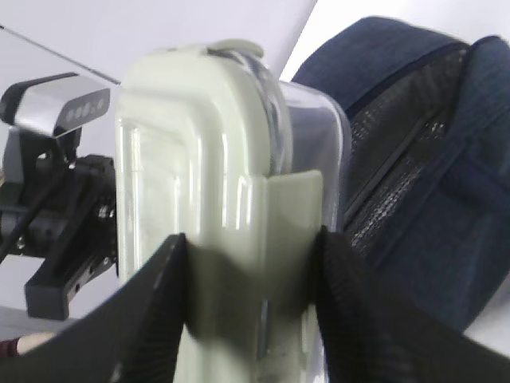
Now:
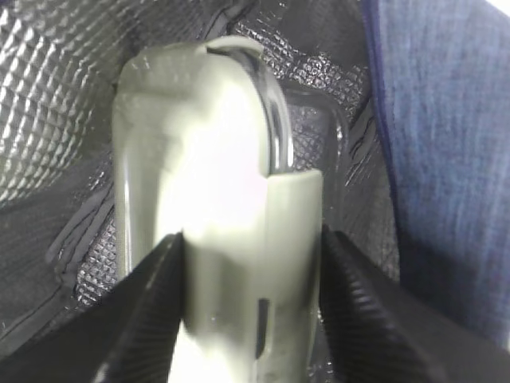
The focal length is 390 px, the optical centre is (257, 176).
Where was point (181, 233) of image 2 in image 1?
moved
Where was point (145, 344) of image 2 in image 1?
on the gripper
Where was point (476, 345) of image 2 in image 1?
on the gripper
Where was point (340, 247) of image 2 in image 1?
on the gripper
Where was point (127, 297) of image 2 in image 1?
on the gripper
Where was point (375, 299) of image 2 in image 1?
on the gripper
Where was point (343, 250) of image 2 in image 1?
on the gripper
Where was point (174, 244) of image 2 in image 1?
on the gripper
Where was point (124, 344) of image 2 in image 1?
on the gripper
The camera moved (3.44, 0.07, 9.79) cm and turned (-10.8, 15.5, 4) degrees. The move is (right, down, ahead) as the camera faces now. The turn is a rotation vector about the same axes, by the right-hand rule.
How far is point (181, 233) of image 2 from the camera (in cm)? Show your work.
Same point in image 1: it moved, so can't triangulate
Depth by eye ≈ 11.4 cm
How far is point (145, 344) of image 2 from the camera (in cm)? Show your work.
Same point in image 1: it moves with the camera, so can't triangulate
Depth by eye ≈ 7.7 cm
